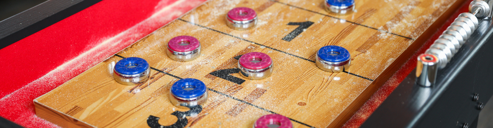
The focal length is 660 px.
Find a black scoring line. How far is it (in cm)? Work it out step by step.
Position in the image: (265, 46)
Opposite edges: (178, 18), (371, 80)
Size in pixels = √((371 − 178)² + (80 − 18)²) = 203 px
True size ≈ 36.3 cm
Distance from the camera = focal length × true size / size in pixels = 660 × 36.3 / 203 = 118.0 cm
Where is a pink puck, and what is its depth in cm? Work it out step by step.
Position in the image: (255, 60)
Opposite edges: (238, 60), (272, 60)
Size in pixels = 272 − 238 = 34 px
True size ≈ 5.7 cm
Distance from the camera = focal length × true size / size in pixels = 660 × 5.7 / 34 = 110.6 cm
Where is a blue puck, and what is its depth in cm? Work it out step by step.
Position in the image: (188, 88)
Opposite edges: (170, 89), (206, 87)
Size in pixels = √((206 − 170)² + (89 − 87)²) = 36 px
True size ≈ 5.7 cm
Distance from the camera = focal length × true size / size in pixels = 660 × 5.7 / 36 = 104.5 cm
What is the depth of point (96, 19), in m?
1.20
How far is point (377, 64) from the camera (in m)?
1.15
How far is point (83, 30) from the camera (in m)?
1.18
